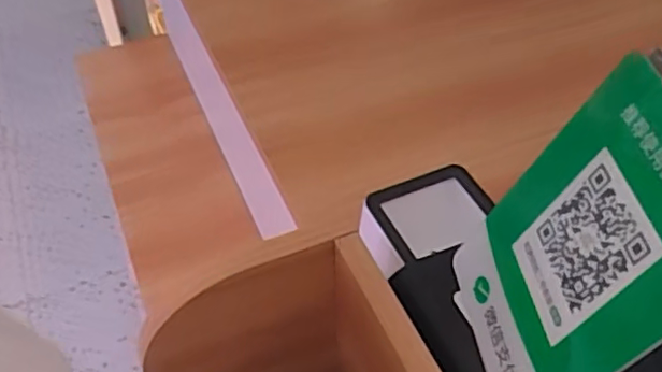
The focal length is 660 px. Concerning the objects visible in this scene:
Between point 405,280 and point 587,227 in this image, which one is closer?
point 587,227

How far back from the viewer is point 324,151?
0.636 meters

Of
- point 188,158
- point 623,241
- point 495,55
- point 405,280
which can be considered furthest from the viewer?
point 188,158

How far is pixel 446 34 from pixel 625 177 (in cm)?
50.3

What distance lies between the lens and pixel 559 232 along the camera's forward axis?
32.4 centimetres

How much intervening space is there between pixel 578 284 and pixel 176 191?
2.010 feet

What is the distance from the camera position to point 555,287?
0.319 meters

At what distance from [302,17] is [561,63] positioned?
12.08 inches

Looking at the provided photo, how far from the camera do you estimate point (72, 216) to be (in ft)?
5.848

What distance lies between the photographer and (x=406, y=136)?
0.630 m

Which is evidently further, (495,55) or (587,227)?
(495,55)

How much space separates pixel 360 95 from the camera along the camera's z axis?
68.3cm

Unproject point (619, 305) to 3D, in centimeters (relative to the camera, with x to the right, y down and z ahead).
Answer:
(12.2, 5.1, 28.3)

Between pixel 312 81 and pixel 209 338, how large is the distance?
397 mm

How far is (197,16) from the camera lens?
0.825 m

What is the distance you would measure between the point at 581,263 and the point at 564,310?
2.3 centimetres

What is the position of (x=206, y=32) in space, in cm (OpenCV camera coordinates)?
(-15.1, -18.6, 80.6)

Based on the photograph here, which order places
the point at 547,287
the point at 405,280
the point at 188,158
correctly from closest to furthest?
the point at 547,287, the point at 405,280, the point at 188,158

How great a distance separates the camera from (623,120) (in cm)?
29.6

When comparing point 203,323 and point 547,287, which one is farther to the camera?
point 203,323

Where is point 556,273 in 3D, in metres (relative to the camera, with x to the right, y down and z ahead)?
(0.108, 0.042, 0.319)

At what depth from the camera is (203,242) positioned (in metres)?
0.793

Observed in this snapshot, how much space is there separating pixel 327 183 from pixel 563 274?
12.70 inches
